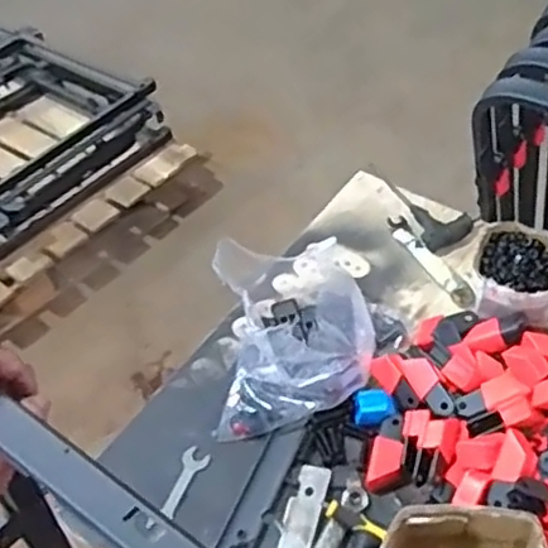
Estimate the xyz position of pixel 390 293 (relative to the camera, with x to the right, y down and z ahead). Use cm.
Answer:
(15.7, 2.5, 100.4)

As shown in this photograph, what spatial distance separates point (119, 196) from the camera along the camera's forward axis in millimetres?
2166

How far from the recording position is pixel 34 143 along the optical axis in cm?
244.4

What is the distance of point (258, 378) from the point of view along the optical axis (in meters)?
0.90

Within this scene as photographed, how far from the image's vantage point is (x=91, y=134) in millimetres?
2169

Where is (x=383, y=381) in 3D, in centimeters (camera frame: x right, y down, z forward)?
(12.9, 12.5, 88.4)

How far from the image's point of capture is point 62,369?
200.2 centimetres

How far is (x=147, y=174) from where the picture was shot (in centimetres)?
218.7

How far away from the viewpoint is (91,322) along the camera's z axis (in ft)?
6.79

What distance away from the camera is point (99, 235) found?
7.381 feet

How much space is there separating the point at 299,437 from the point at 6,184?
136.1cm

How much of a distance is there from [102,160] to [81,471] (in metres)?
1.73

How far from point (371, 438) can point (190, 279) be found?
130.3cm

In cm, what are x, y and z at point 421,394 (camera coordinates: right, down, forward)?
(16.6, 13.4, 84.4)

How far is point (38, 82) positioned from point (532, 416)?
2.01 m

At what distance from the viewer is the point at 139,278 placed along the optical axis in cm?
212.3
